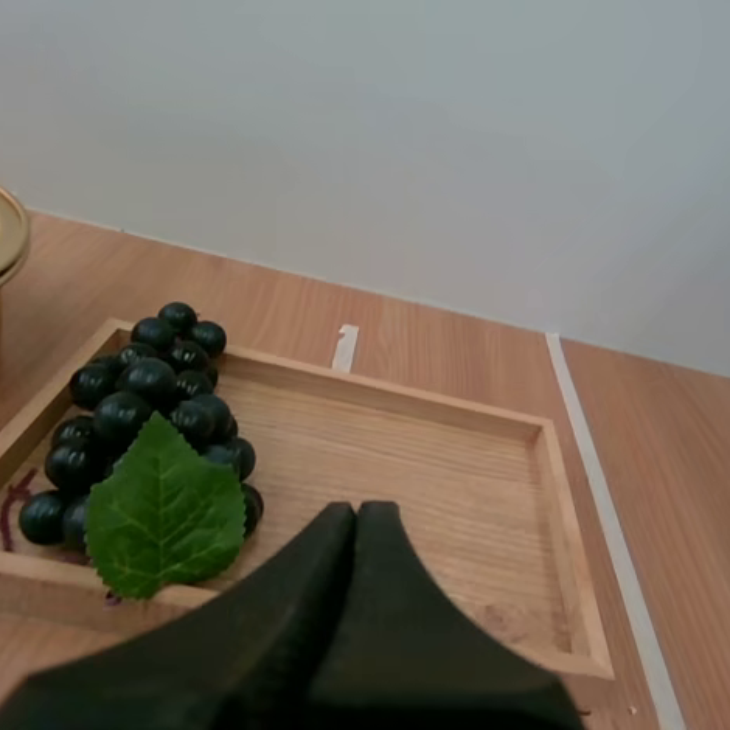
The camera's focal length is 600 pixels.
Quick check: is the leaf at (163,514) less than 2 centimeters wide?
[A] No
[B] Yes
A
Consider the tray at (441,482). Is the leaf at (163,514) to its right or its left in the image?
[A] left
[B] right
A
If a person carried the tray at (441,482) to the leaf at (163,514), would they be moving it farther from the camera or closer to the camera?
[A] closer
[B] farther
A
